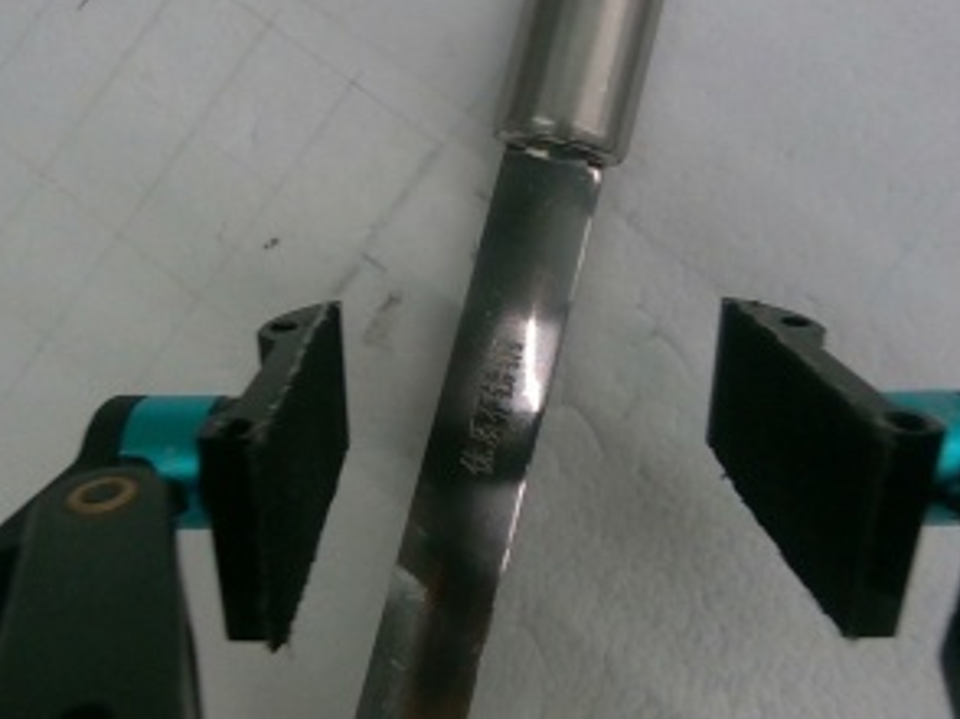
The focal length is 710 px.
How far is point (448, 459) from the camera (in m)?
0.112
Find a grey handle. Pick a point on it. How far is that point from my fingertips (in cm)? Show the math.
Where the fingertips would meet: pixel (512, 367), depth ≈ 11.2 cm
Grey handle: pixel (576, 80), depth ≈ 11.0 cm
Ahead = object depth - fingertip depth = 11.0 - 11.2 = -0.2 cm
Right of the fingertips ≈ 1.0 cm
Down from the fingertips ≈ -4.4 cm
Straight-line distance = √(ahead² + right² + down²) = √((-0.2)² + 1.0² + (-4.4)²) = 4.5 cm
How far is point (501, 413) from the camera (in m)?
0.112
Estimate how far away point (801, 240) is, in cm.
11.9
